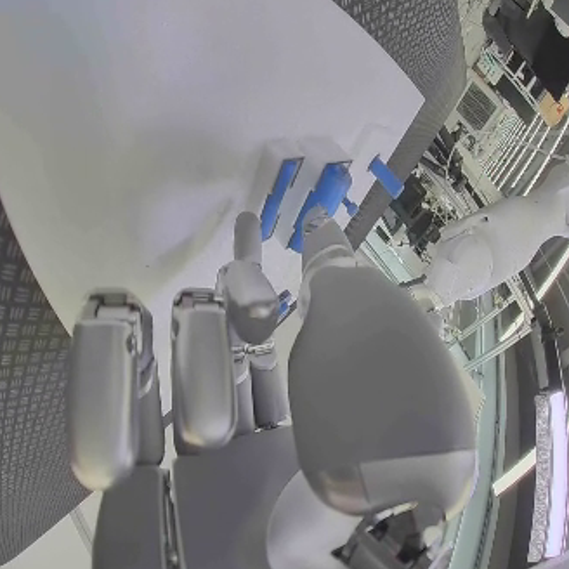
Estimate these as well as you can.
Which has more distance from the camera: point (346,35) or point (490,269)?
point (490,269)
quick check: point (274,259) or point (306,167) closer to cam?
point (306,167)
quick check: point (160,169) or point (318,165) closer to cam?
point (160,169)
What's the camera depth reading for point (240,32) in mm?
64
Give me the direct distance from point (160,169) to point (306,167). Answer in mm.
85
